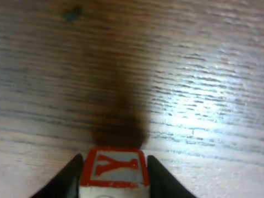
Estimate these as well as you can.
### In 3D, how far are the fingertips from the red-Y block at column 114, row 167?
Approx. 0.8 inches

